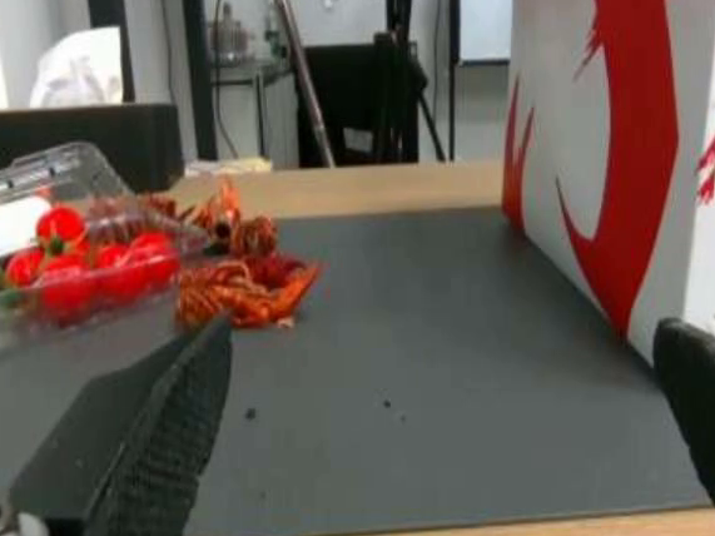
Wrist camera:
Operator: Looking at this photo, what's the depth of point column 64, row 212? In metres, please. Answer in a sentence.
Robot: That's 0.429 m.
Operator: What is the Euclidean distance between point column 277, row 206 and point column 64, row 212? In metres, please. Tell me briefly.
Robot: ~0.244 m
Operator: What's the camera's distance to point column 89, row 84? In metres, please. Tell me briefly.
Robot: Close to 0.758 m.
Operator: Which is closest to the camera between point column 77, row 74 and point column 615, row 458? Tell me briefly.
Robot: Point column 615, row 458.
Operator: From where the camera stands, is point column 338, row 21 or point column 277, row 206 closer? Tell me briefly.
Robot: Point column 277, row 206.
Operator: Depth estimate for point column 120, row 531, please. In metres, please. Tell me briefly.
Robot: Close to 0.085 m.
